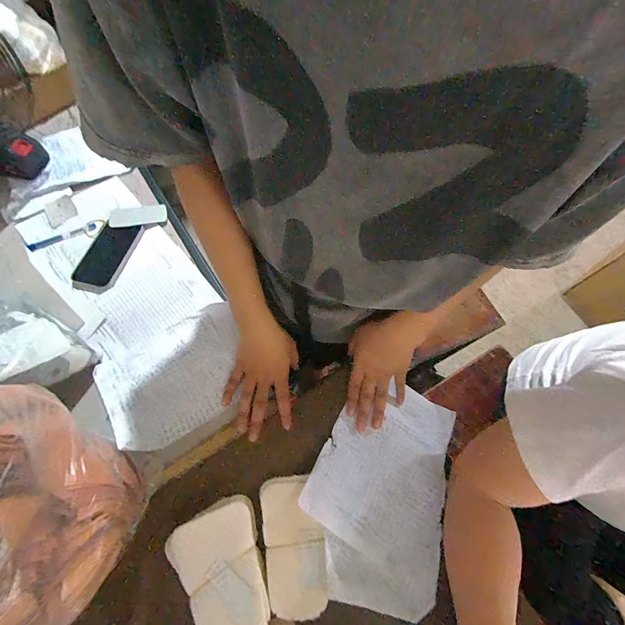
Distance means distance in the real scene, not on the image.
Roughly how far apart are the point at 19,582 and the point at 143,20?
16.95 inches

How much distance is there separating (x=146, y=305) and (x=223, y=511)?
34.2cm

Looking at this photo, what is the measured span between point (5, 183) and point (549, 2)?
0.895 m

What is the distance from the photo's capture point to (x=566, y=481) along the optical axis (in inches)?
13.23

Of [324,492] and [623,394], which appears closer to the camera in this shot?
[623,394]

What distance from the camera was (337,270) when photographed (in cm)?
34.4

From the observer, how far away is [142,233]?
23.98 inches

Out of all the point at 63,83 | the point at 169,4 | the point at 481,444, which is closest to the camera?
the point at 169,4

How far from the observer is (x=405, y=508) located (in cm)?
43.8

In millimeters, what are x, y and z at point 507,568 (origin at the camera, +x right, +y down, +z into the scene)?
(241, 317, 384)

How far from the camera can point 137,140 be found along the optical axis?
0.291 meters

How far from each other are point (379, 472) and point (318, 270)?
0.315m

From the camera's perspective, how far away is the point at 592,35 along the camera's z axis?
16.6 centimetres

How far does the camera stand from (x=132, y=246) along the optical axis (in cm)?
59.5

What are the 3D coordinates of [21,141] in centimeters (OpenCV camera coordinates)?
(-61.4, -36.1, 65.4)

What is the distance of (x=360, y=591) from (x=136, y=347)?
0.472 meters

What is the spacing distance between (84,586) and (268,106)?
0.471 meters

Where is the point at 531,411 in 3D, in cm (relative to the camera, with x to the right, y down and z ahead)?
(26.1, 11.8, 37.1)

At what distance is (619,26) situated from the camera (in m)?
0.162

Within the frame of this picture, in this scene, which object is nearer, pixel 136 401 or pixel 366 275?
pixel 366 275

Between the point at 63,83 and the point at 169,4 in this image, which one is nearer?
the point at 169,4

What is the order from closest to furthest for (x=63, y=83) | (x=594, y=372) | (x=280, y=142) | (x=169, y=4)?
(x=169, y=4)
(x=280, y=142)
(x=594, y=372)
(x=63, y=83)

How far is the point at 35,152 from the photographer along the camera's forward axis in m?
0.678
